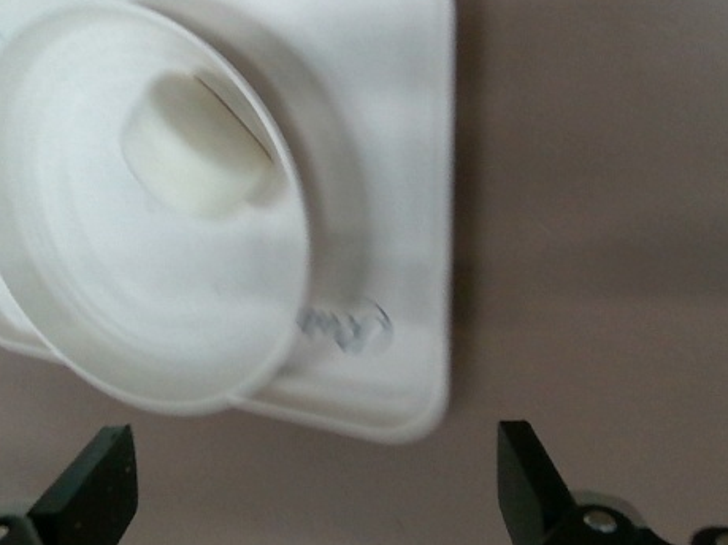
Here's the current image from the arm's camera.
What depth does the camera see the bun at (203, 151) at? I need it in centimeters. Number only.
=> 27.6
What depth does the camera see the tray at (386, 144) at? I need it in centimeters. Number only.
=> 25.4
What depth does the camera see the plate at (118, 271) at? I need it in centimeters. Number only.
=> 33.7
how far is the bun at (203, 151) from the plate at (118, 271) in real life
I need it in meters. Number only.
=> 0.106
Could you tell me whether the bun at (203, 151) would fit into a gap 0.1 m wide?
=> yes
